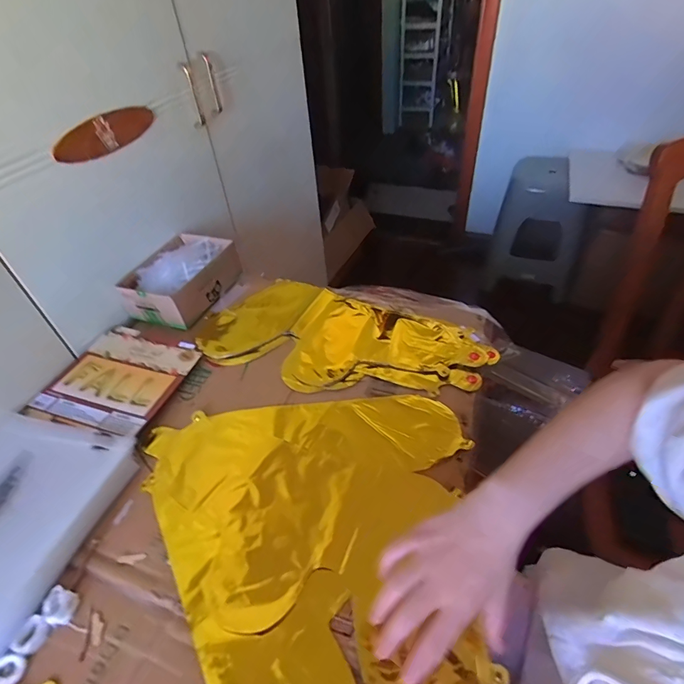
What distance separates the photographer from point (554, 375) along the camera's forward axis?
894 millimetres

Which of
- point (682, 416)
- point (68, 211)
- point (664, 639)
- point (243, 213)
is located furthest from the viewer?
point (243, 213)

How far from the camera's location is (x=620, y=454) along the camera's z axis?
369mm

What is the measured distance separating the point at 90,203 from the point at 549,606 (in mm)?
981

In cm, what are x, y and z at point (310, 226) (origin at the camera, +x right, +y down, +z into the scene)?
(-10.6, -39.7, 138.6)

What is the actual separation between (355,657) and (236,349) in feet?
1.43

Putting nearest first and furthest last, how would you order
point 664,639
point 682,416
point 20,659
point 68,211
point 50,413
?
1. point 664,639
2. point 682,416
3. point 20,659
4. point 50,413
5. point 68,211

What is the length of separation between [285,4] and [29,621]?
125.2cm

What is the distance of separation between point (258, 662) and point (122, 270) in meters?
0.80

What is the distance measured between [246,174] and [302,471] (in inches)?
43.05

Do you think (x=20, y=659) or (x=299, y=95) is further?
(x=299, y=95)

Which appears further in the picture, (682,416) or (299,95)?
(299,95)

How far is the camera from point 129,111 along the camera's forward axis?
25.04 inches

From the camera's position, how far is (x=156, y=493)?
47.4 cm

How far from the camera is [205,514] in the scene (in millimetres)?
451

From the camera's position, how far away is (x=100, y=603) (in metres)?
0.40

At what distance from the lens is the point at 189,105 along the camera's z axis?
75.4 cm

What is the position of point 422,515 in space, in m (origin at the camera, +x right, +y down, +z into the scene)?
(0.086, 0.187, 0.436)

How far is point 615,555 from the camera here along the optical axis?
69.9 centimetres

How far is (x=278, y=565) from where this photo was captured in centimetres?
40.9

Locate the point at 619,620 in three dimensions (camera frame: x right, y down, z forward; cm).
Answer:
(18.1, 18.2, 26.4)

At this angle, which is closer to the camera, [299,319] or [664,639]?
[664,639]

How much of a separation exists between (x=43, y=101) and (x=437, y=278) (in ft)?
5.41
